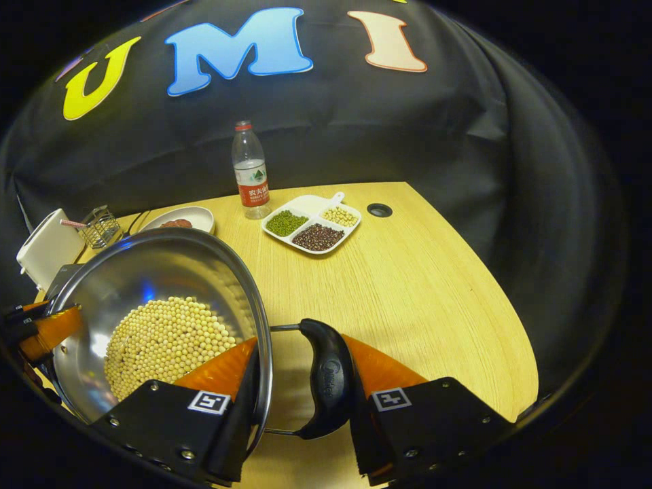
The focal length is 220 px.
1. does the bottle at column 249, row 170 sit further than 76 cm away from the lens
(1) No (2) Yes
1
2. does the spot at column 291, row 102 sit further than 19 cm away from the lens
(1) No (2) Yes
2
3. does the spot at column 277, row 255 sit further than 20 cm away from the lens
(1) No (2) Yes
2
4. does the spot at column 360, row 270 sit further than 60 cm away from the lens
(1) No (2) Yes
1
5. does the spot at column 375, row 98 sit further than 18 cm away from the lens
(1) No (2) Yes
2
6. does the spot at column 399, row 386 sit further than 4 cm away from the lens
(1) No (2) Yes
2
